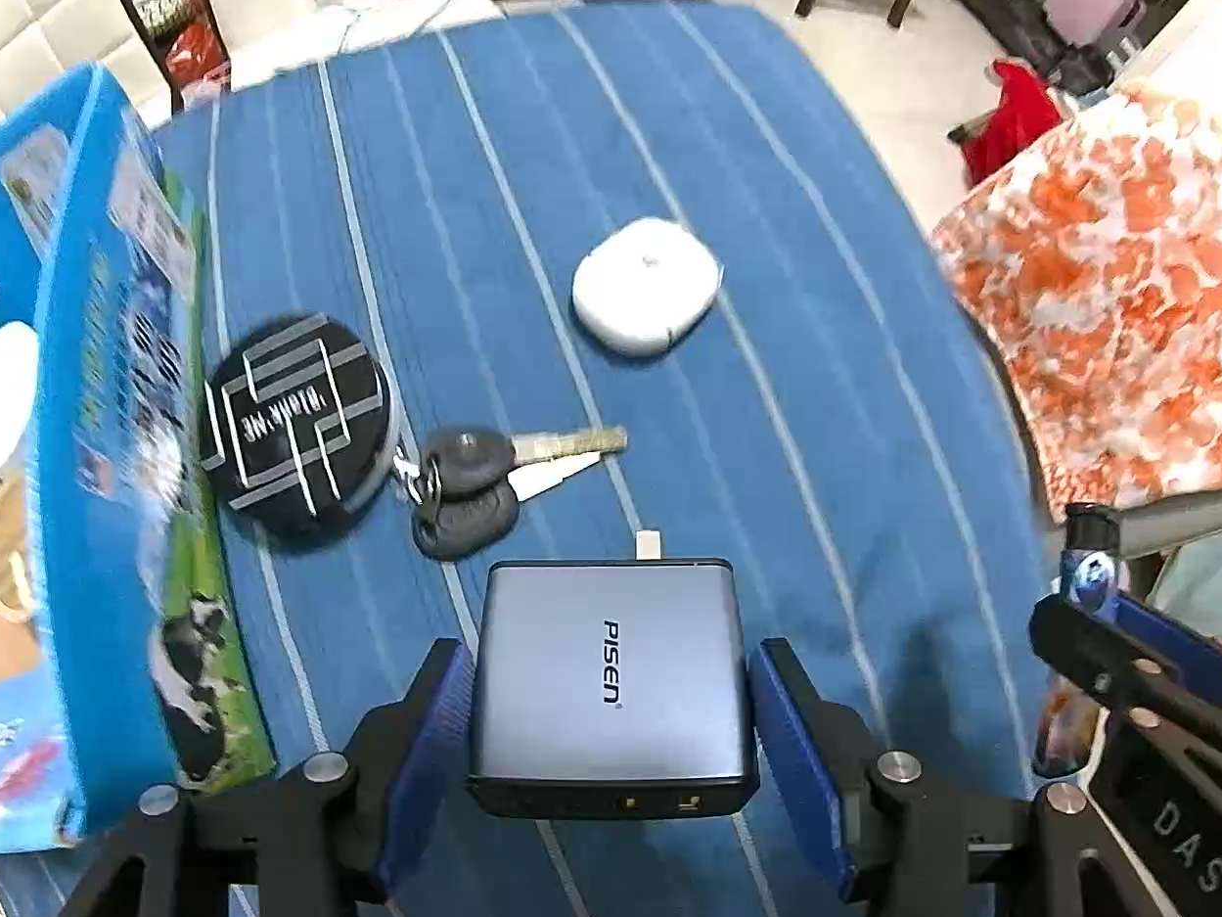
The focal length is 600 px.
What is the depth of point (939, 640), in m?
0.215
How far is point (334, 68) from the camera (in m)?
0.237
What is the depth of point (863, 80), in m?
1.219
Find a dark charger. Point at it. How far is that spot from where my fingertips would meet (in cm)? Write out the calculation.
Where the fingertips would meet: pixel (606, 648), depth: about 13.1 cm
Dark charger: pixel (611, 698), depth: about 10.6 cm
Forward = object depth - fingertip depth = 10.6 - 13.1 = -2.5 cm
Right of the fingertips: about 0.1 cm
Down from the fingertips: about 0.3 cm
Straight-line distance = sqrt(forward^2 + right^2 + down^2) = sqrt((-2.5)^2 + 0.1^2 + 0.3^2) = 2.5 cm
